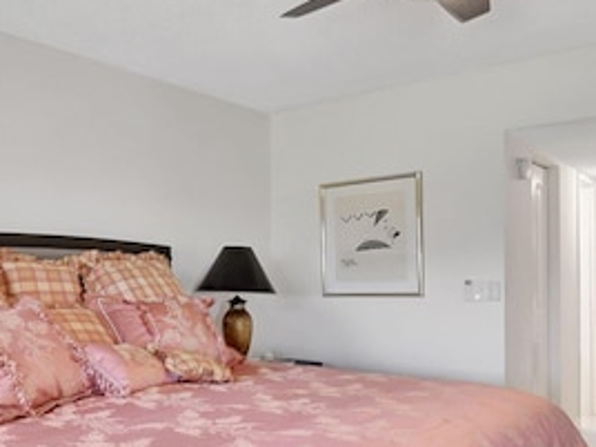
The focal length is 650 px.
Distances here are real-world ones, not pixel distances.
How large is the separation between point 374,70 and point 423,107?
47 centimetres

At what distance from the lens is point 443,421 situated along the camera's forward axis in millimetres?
1904

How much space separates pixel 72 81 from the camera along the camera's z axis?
3.22 meters

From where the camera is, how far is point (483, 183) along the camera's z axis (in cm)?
394

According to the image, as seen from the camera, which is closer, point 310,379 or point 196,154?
point 310,379

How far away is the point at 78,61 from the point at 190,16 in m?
0.76

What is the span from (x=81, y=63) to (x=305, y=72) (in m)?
1.25

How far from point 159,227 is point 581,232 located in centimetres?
397

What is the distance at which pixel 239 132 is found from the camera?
440cm

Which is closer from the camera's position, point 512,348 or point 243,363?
point 243,363

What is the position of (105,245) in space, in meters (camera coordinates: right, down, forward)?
(-1.01, 0.12, 3.27)

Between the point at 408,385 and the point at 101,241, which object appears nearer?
the point at 408,385

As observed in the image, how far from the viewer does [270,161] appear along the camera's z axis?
4.68 meters

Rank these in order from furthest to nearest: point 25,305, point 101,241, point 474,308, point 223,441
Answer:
point 474,308 > point 101,241 > point 25,305 > point 223,441

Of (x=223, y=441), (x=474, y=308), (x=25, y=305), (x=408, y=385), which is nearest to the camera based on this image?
(x=223, y=441)

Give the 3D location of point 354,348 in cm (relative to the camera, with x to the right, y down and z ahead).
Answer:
(34, 81, 425)

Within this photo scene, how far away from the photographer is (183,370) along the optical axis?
2.42 meters

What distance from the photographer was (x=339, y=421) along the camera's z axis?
1.88 m

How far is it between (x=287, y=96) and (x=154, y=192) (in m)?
1.14

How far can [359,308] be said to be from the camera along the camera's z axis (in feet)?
14.0

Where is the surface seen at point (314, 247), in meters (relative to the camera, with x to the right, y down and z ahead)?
(0.09, 0.17, 4.44)

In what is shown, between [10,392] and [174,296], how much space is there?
4.06 ft

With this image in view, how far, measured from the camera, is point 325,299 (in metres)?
4.39
